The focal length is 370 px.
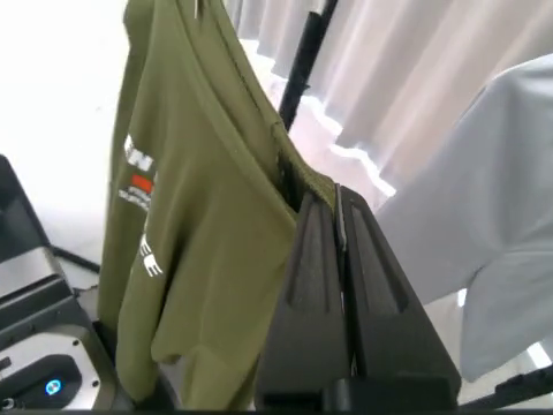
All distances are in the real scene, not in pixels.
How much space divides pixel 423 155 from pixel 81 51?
1.46 metres

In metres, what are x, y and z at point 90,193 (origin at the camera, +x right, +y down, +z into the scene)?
(-0.582, -0.046, 1.209)

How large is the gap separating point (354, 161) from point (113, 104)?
3.264 ft

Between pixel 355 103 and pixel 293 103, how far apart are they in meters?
0.76

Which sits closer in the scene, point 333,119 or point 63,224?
point 63,224

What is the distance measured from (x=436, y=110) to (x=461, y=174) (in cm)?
95.1

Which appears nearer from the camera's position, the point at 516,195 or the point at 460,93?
the point at 516,195

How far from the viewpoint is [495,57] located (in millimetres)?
1067

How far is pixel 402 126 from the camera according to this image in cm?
142.4

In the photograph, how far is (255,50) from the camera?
196.3 cm

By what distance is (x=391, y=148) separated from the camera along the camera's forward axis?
4.927 ft

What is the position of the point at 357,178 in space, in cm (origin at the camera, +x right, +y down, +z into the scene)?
(34.9, -12.6, 157.0)

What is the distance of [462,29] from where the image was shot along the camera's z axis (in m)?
1.12

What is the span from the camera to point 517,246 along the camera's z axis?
511mm

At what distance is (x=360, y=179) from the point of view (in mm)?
1568

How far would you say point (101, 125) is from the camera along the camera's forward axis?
139.4 centimetres

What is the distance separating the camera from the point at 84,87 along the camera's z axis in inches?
58.50

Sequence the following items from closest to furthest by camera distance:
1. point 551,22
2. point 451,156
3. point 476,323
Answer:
point 451,156, point 476,323, point 551,22

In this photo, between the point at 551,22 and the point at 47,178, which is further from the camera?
the point at 47,178

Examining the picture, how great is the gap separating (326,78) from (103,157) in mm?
1010

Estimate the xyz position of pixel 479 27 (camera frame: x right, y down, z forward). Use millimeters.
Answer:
(616, -547, 1078)

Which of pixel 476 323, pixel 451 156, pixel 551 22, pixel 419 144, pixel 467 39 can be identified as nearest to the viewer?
pixel 451 156

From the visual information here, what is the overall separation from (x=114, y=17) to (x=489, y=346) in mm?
1947
